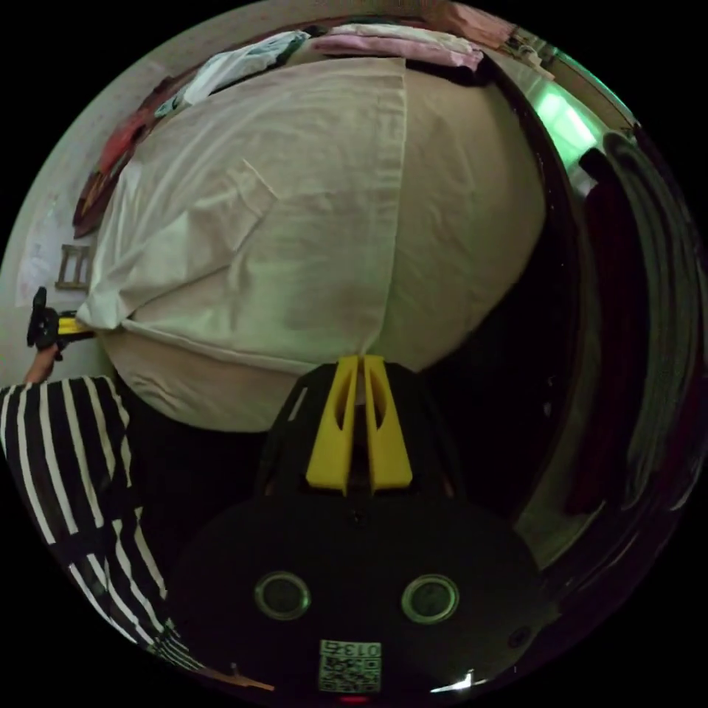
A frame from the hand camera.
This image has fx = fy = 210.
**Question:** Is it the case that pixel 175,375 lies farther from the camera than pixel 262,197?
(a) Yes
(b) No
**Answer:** (a) Yes

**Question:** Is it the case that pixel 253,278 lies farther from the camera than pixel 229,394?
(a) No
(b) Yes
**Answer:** (a) No

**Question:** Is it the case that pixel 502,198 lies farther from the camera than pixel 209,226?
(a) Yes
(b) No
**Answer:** (b) No

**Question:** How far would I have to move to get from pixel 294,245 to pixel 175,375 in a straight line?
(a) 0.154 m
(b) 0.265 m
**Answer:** (b) 0.265 m

